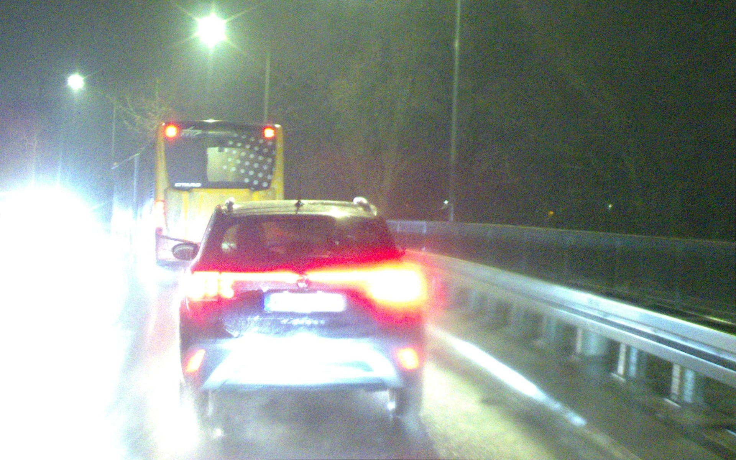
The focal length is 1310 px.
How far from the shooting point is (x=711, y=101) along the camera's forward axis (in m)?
30.6

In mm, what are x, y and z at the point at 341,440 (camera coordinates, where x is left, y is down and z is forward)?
(147, 1329, 8164)

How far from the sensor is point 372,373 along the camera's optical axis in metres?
8.19

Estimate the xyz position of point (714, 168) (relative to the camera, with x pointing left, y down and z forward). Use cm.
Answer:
(-905, -147, 3404)

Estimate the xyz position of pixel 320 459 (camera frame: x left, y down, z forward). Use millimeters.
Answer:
(271, 1405, 7927)

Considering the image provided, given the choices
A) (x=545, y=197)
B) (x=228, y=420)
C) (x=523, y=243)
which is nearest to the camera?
(x=228, y=420)

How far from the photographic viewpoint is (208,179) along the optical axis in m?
24.6

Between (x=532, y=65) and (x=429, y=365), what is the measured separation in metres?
36.2

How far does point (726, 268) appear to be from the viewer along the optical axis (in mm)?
16243

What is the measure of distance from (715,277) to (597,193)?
1493cm

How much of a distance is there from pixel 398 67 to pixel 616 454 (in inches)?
1230

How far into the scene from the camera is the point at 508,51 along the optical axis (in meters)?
42.0

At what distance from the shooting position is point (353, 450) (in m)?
8.14

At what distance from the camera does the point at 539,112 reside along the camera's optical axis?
34046 millimetres

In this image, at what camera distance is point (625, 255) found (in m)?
20.0

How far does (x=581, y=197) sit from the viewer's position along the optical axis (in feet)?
106

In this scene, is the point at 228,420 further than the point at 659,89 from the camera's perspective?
No

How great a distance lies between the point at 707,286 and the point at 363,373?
9302 mm

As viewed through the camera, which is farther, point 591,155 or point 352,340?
point 591,155

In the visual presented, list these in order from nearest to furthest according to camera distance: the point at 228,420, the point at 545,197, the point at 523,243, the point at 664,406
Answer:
the point at 228,420 → the point at 664,406 → the point at 523,243 → the point at 545,197

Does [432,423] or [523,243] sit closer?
[432,423]

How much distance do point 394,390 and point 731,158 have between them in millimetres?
24567

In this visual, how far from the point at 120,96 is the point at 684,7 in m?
31.7
